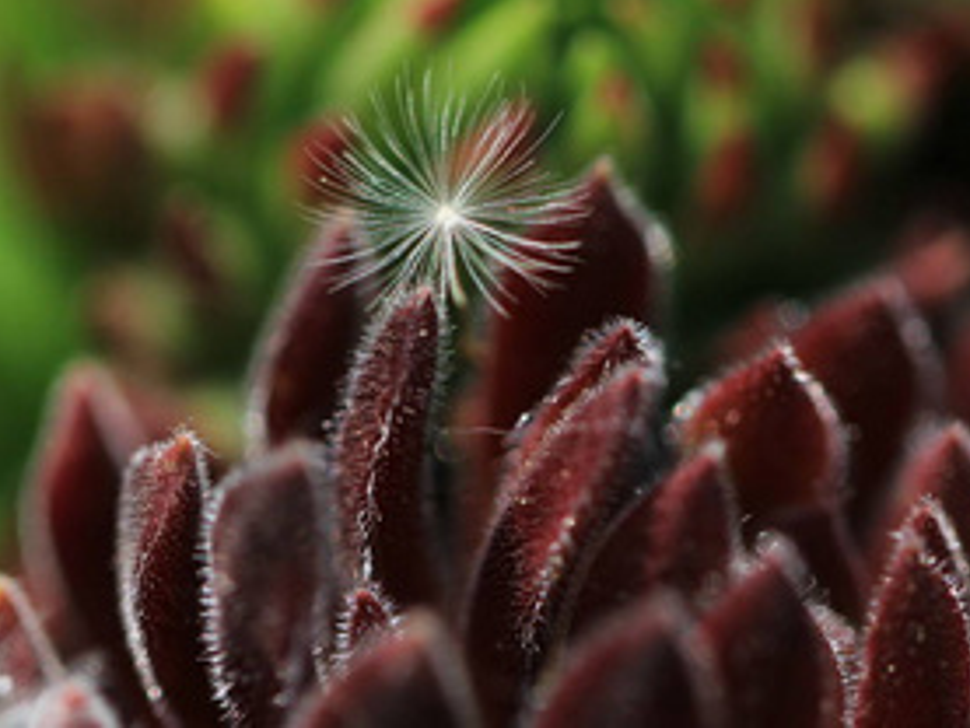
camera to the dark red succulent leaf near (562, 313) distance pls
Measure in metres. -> Depth: 0.171 metres.
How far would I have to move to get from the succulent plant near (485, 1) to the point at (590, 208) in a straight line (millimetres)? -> My estimate is 35 millimetres.
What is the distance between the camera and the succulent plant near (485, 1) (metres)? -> Estimated at 0.204 metres.
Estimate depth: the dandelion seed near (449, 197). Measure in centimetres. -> It's about 18.0 centimetres away.
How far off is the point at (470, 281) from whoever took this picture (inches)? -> I'd say 7.0 inches.
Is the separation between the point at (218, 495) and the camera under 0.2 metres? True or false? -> true
